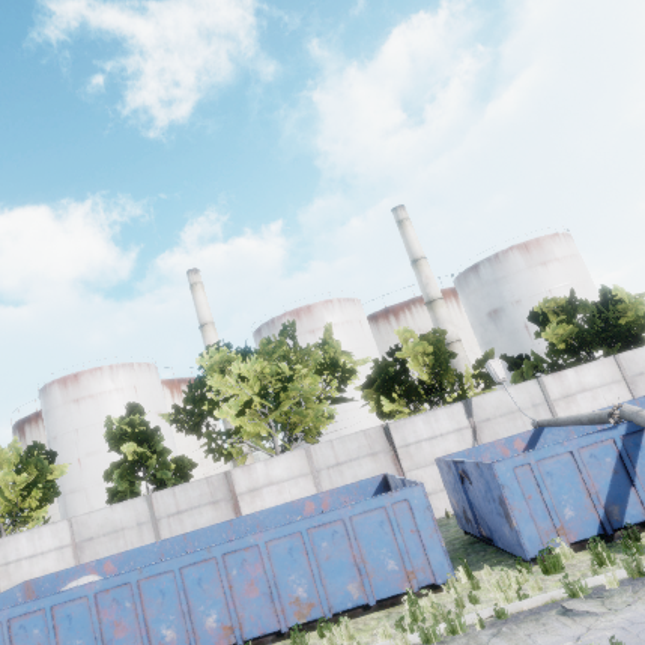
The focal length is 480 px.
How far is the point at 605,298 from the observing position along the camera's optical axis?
23148mm

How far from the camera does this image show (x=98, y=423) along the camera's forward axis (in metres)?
45.8

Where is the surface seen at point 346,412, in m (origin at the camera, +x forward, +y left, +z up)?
(47.68, -2.11, -9.07)

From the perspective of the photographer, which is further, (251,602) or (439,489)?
(439,489)

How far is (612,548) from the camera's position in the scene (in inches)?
427

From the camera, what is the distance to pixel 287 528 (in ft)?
35.0

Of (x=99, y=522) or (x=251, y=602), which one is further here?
(x=99, y=522)

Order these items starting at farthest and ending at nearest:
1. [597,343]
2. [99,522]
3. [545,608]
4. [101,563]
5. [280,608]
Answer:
[597,343], [99,522], [101,563], [280,608], [545,608]

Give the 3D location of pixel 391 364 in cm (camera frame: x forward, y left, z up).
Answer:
(2245, -303, -202)

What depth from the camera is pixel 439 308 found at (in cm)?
5168

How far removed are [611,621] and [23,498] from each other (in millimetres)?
20012

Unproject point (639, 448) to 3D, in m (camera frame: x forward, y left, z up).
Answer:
(11.63, -7.03, -2.90)

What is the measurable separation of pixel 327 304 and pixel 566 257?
25.4m

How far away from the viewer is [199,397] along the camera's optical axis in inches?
817

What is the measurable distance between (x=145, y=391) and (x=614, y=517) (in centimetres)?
4658

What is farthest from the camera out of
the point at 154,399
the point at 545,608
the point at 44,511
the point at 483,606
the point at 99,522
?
the point at 154,399

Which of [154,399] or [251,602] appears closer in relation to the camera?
[251,602]

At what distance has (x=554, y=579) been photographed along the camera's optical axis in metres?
9.97

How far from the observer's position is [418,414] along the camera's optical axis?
60.1 ft

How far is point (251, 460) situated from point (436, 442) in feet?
109

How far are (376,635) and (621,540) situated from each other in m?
5.85

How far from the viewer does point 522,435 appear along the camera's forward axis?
1580 cm

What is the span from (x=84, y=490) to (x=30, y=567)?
31.6 meters
